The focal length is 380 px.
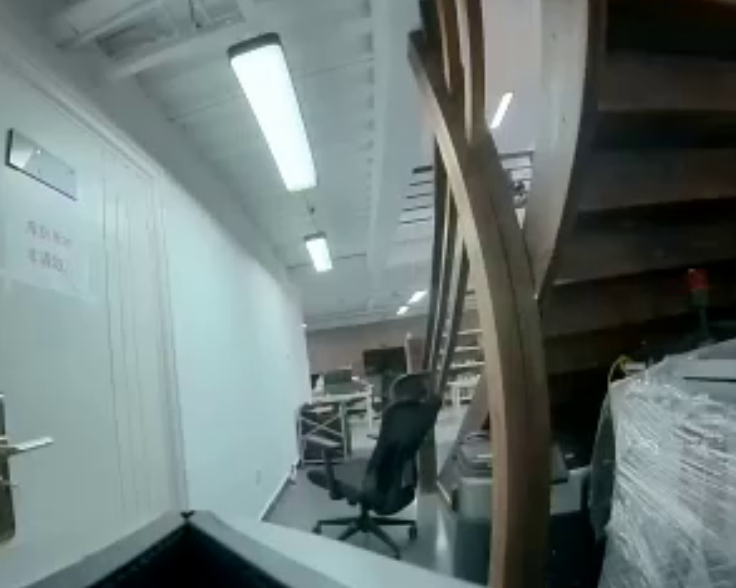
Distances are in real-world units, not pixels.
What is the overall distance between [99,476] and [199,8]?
1.686 m

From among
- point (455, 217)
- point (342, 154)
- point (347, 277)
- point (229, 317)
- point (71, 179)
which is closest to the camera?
point (71, 179)

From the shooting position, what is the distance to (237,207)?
283.9cm

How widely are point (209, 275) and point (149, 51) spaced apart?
3.865ft

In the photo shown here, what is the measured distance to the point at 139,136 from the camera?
1.373m

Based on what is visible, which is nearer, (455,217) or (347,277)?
(455,217)

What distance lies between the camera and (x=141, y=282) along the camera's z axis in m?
1.199

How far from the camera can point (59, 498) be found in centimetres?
60.7

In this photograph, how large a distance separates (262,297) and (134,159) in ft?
6.312

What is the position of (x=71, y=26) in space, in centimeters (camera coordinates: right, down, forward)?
(-82.7, -92.3, 84.8)

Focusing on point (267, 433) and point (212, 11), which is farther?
point (267, 433)

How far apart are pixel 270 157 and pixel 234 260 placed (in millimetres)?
733

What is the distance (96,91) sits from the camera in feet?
3.551

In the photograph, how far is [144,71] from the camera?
1.404 m

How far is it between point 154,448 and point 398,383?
1.282 meters

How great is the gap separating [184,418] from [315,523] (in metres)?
1.525

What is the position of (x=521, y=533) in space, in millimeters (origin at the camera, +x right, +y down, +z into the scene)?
(534, 708, 1130)

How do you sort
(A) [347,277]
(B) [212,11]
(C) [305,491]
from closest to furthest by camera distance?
(B) [212,11]
(C) [305,491]
(A) [347,277]

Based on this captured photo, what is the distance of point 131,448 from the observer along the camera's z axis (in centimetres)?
95.6

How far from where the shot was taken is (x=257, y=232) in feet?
10.967

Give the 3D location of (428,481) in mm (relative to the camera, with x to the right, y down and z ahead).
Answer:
(561, 1458, 3012)

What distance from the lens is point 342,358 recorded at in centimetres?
454.9

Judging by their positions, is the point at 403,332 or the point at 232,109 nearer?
the point at 232,109
